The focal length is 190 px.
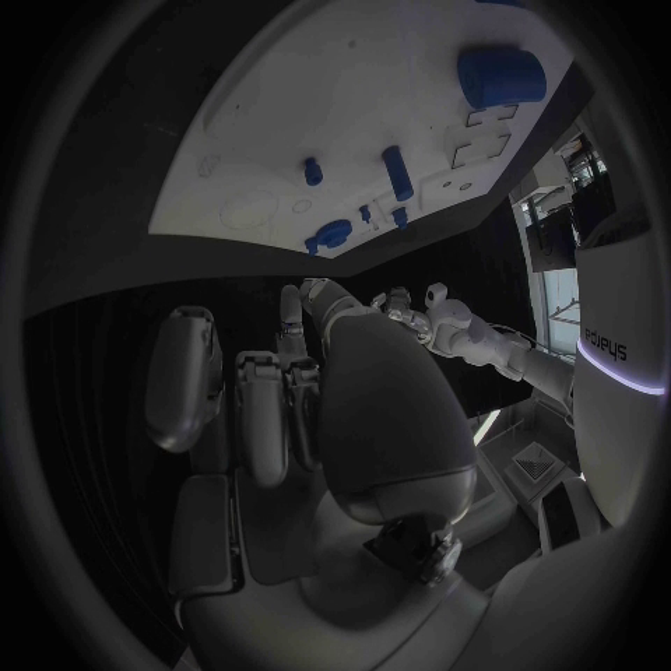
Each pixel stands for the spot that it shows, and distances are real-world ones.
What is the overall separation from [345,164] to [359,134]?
2.9 centimetres

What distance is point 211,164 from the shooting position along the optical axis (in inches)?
3.73

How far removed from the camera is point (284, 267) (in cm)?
38.2

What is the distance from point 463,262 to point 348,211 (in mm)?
1028

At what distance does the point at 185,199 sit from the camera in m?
0.108

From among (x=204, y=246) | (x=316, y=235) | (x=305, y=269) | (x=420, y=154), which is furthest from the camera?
(x=305, y=269)

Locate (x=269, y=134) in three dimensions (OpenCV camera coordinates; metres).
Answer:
(-0.037, -0.095, 0.084)

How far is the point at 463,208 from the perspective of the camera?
345 millimetres

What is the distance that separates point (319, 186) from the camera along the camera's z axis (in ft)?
0.501

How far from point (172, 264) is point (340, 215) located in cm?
23.1

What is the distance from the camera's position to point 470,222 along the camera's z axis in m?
0.489

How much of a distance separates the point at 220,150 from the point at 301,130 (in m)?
0.055

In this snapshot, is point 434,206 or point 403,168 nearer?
point 403,168

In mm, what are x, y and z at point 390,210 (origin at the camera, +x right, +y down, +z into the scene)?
(94, -156, 262)

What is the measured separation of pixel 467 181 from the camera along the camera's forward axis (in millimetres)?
204

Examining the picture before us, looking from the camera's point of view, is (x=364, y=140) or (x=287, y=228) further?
(x=287, y=228)

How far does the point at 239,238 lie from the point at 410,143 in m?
0.202

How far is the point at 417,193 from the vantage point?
23.3 centimetres

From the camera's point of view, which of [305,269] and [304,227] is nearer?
[304,227]

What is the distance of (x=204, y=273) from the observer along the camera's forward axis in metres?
0.242

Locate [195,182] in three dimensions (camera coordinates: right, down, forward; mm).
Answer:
(-101, -90, 100)

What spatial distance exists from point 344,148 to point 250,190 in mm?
85

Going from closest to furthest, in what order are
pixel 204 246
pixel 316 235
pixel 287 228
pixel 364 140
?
pixel 364 140, pixel 204 246, pixel 287 228, pixel 316 235
